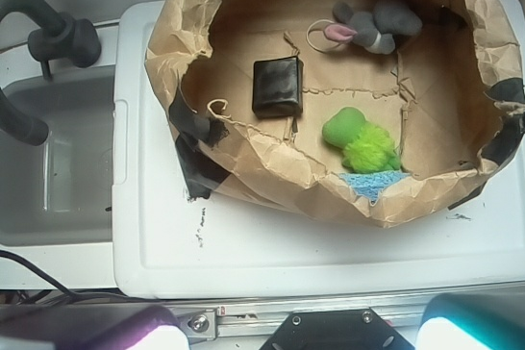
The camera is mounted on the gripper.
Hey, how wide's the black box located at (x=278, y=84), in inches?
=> 1.7in or so.
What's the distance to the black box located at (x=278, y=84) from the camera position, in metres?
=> Its depth is about 0.272m.
